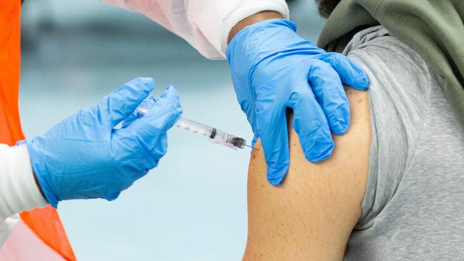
- Judge whether the surface at <299, 156> lies more than 50 cm away from the camera.
- Yes.
- Any idea how far the blue nitrile glove near <290, 86> is from the surface at <23, 182>?
- 30.4 cm.
- camera to the surface at <323, 128> distance pls
- 94.4 cm.
- What depth would a depth sensor at the camera report for the blue nitrile glove near <290, 86>?
- 99.1 cm.
- Taking depth into account, what's the distance between the surface at <299, 156> and the surface at <437, 68>?
- 16.8 cm.
- If I'm looking through this camera, how far away is the surface at <23, 182>?
- 97.3 cm.
- So how far away from us is the surface at <437, 68> in this picture?
- 90.1 cm.
